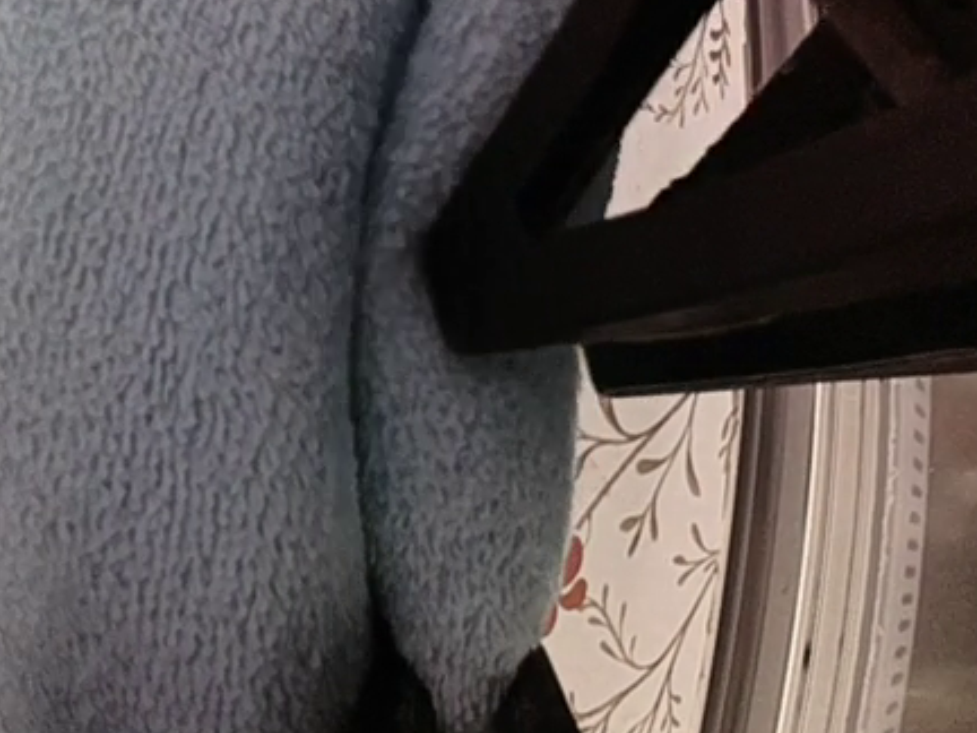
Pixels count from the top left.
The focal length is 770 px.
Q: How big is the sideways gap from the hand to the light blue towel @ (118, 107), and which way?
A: 1.4 in to the left
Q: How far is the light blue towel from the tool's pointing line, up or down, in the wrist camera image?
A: 2.8 in up
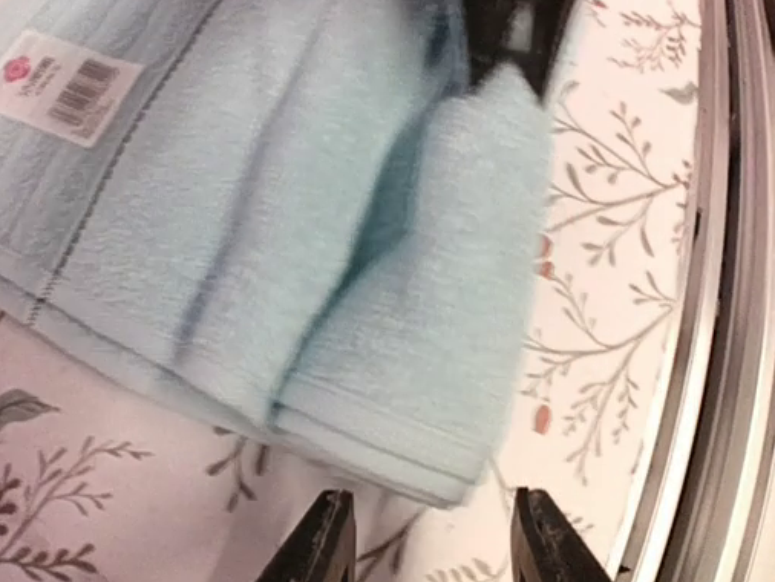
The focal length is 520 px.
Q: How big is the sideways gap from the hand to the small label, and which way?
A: 4.7 in to the left
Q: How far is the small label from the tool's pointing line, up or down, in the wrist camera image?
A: 3.0 in up
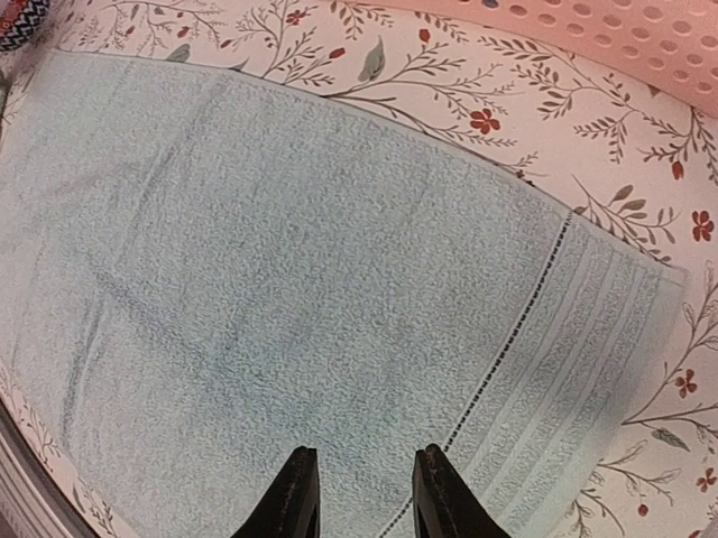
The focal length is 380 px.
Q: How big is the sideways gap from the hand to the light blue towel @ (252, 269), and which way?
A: 2.2 in to the left
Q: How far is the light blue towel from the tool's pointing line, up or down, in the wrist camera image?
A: 0.2 in up
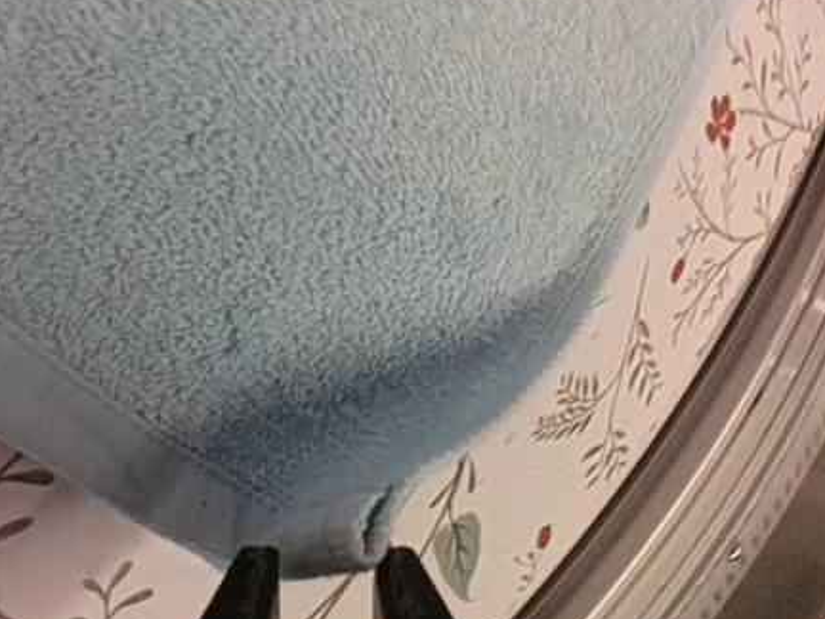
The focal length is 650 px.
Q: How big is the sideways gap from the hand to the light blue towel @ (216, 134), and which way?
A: 0.7 in to the left
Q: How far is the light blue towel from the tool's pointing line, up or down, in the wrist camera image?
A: 2.3 in up
